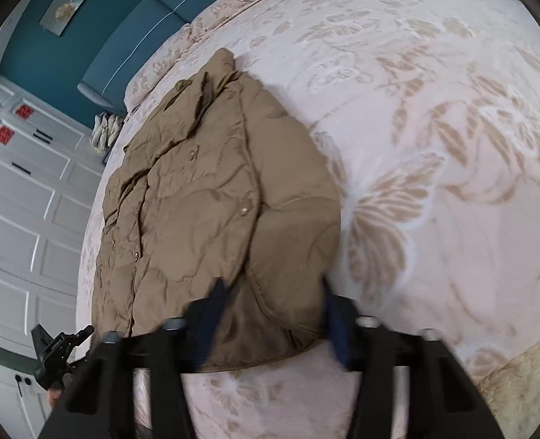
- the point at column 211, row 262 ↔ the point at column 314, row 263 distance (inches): 2.9
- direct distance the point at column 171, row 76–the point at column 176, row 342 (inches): 45.8
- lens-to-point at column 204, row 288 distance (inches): 5.8
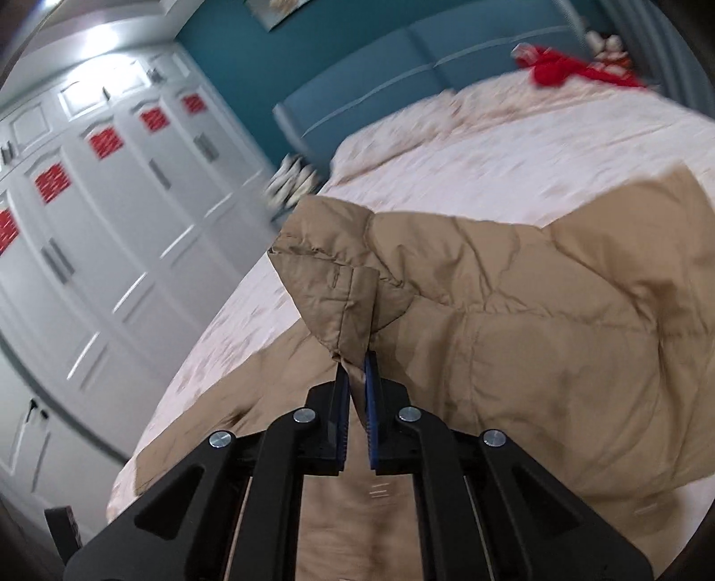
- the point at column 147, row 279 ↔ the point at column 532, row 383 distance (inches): 57.9
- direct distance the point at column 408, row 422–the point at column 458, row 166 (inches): 28.2
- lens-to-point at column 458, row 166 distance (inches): 25.0
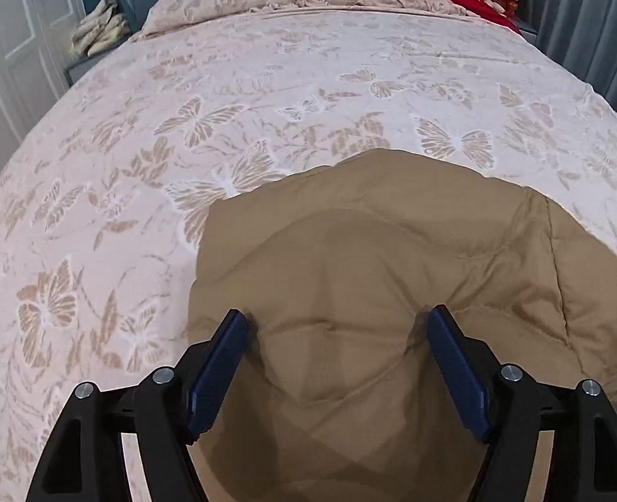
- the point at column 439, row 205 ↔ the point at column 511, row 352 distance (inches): 3.3
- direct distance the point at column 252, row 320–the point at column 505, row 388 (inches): 4.0
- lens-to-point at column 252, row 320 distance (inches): 5.1
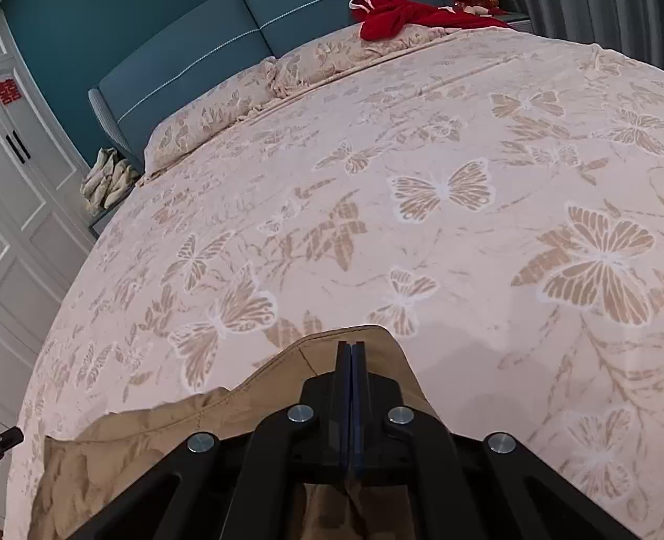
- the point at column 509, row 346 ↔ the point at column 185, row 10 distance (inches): 71.9
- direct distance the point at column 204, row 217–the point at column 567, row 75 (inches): 30.8
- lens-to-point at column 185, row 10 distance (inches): 43.1
